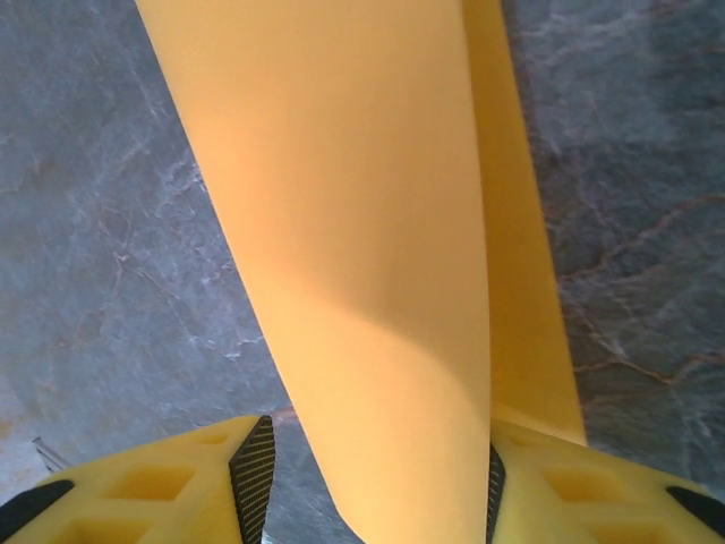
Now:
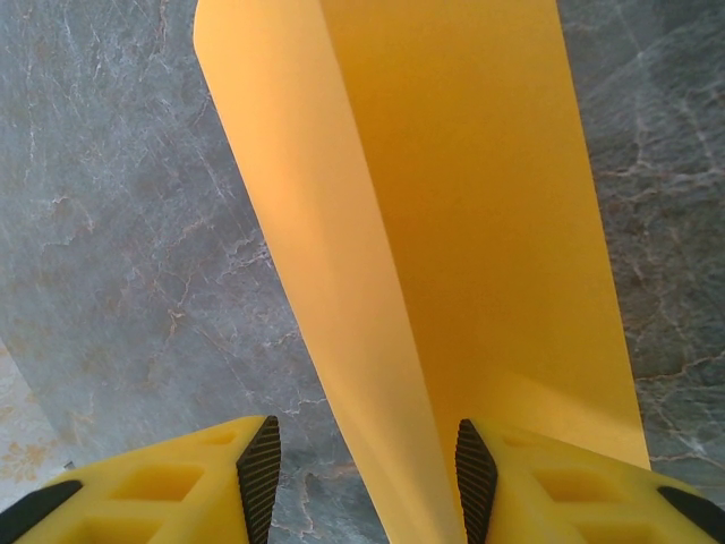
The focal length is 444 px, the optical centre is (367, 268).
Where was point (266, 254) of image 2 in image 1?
[200, 177]
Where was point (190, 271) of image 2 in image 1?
[131, 206]
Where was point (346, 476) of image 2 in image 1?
[286, 422]
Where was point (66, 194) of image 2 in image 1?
[11, 132]
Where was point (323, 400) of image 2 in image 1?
[260, 338]
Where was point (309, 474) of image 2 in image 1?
hidden
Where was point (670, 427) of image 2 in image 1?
[591, 331]
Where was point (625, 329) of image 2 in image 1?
[545, 219]
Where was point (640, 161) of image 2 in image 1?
[554, 15]
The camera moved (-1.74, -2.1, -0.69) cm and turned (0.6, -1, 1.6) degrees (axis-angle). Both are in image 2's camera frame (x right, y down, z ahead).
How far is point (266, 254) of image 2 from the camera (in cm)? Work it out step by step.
Match in image 1: (200, 177)
Lens distortion: small
Without the rotation = (200, 177) rotated by (-0.6, 1, -1.6) degrees = (207, 187)
Disparity in y = 187 - 254 = -67 px
Pixels from centre = 187 - 268 = -81 px
Depth = (focal length * move down - pixels from centre * move ahead) / disparity = (444 * (-2.1) - (-81) * (-0.69)) / (-67) = (-932.4 - 55.89) / (-67) = -988.29 / (-67) = 14.8 cm
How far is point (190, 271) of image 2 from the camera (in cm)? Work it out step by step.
Match in image 1: (131, 206)
Lens distortion: small
Without the rotation = (131, 206) rotated by (-0.6, 1, -1.6) degrees = (140, 218)
Disparity in y = 218 - 271 = -53 px
Pixels from centre = 218 - 268 = -50 px
Depth = (focal length * move down - pixels from centre * move ahead) / disparity = (444 * (-2.1) - (-50) * (-0.69)) / (-53) = (-932.4 - 34.5) / (-53) = -966.9 / (-53) = 18.2 cm
